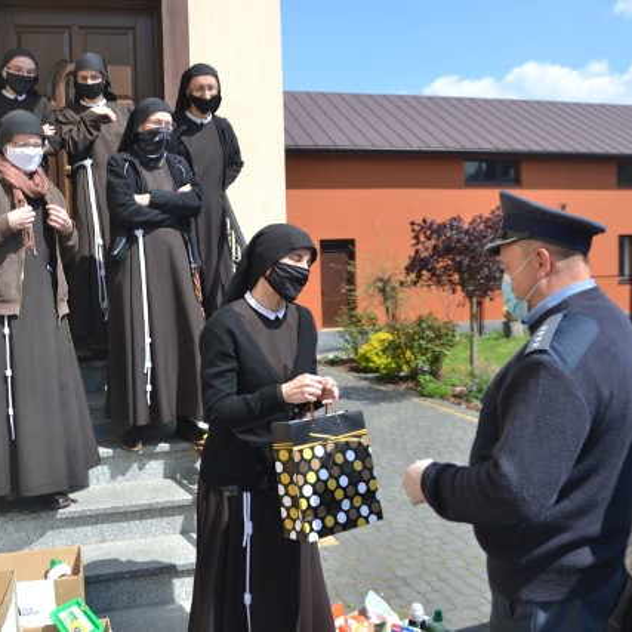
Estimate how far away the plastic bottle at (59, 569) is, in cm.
380.3
